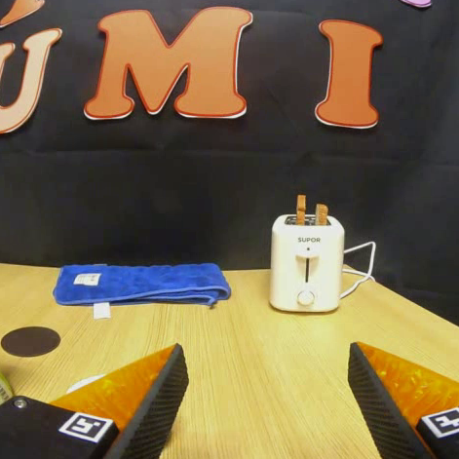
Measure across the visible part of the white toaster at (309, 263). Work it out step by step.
Actual span ≈ 12.6 cm
Edge pixels: (271, 262), (342, 264)
Span in pixels = √((342 − 271)² + (264 − 262)²) = 71 px
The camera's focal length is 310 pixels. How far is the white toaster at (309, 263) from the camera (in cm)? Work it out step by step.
Depth = focal length × actual span ÷ span in pixels = 310 × 12.6 ÷ 71 = 55.0 cm
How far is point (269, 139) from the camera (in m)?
0.721
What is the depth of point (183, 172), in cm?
70.9
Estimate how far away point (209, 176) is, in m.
0.722
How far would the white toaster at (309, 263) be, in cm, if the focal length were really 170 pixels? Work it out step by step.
Depth = focal length × actual span ÷ span in pixels = 170 × 12.6 ÷ 71 = 30.2 cm
